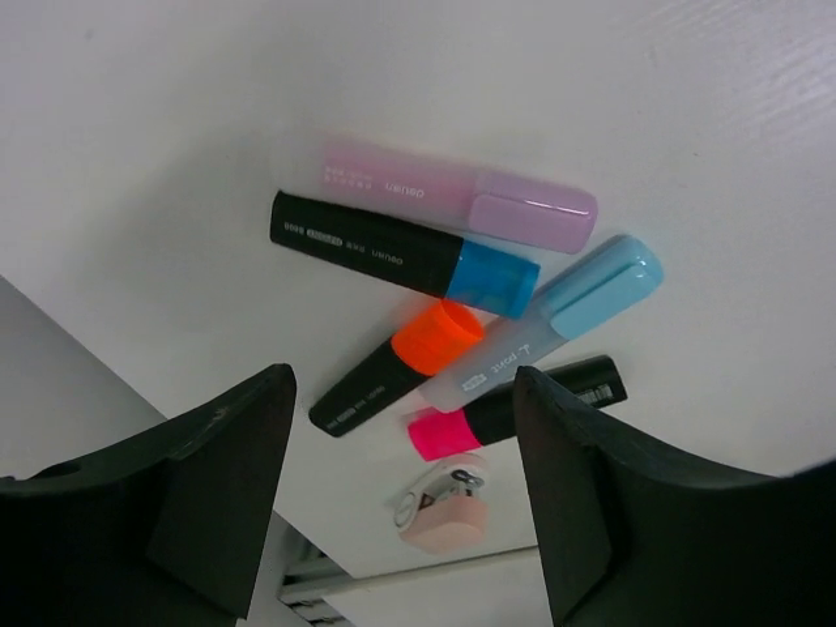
Prompt: Gripper aimed at the purple highlighter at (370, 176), within 5 centimetres? (yes/no)
Response: yes

Prompt: What lateral correction lines the TCP up with the blue pen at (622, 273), in centimeters? Say it as you would aloud.
Response: right: eight centimetres

Prompt: Tool tip moves 2 centimetres along its heading. Still short of the blue pen afterwards? (yes/no)
Response: yes

